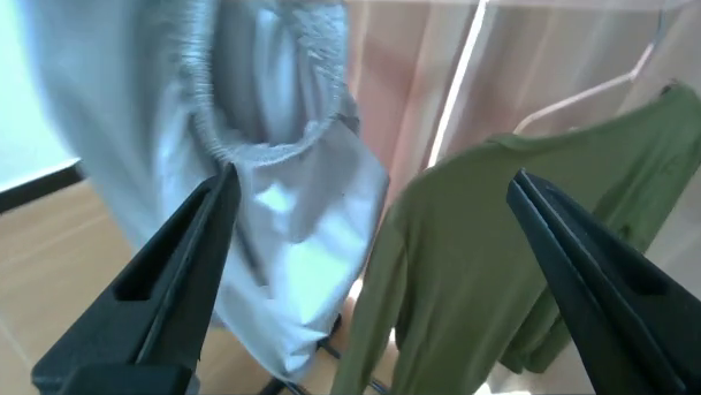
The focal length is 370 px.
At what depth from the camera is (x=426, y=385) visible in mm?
584

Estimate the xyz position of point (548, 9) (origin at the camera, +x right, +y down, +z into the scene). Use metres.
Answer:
(0.274, -0.260, 0.514)

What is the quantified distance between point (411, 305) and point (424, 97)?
0.41 metres

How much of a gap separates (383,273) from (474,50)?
1.378ft

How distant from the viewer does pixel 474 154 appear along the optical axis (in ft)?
1.10

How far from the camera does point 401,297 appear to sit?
391mm

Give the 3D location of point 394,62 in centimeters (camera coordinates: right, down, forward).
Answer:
(7.9, -24.3, 67.5)

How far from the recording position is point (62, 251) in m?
1.38

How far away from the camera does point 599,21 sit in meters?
0.49

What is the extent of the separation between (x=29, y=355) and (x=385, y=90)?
1289mm

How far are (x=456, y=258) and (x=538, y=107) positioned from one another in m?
0.34

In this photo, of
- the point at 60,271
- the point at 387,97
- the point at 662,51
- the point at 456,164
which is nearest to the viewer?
the point at 456,164

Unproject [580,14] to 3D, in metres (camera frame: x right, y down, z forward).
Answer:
(0.309, -0.246, 0.497)

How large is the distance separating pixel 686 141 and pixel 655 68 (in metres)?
0.18

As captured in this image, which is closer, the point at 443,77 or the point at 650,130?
the point at 650,130

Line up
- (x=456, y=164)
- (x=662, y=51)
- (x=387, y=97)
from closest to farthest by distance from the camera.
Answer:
1. (x=456, y=164)
2. (x=662, y=51)
3. (x=387, y=97)

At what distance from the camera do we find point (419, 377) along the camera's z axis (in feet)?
1.83

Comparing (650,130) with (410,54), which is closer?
(650,130)

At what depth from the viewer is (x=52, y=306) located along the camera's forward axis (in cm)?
122.4

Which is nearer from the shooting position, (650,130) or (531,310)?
(650,130)

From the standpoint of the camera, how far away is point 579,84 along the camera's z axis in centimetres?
55.2

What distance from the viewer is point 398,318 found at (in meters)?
0.44

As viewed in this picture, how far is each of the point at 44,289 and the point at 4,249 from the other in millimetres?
283
